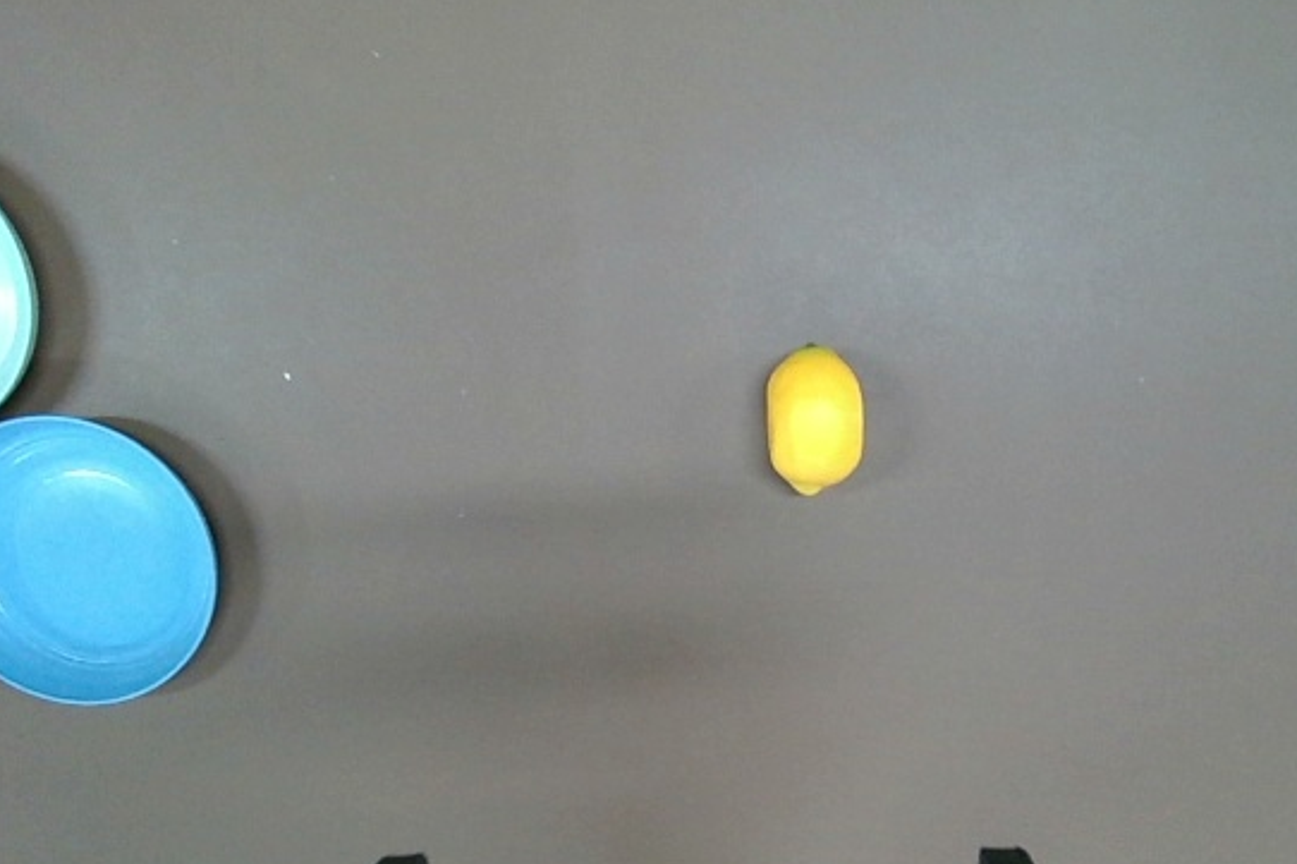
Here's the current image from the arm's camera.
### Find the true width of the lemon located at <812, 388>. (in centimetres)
Approximately 5.6 centimetres.

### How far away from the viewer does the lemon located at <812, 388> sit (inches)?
Approximately 21.6 inches.

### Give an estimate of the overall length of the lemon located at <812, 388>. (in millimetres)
Approximately 91 millimetres.

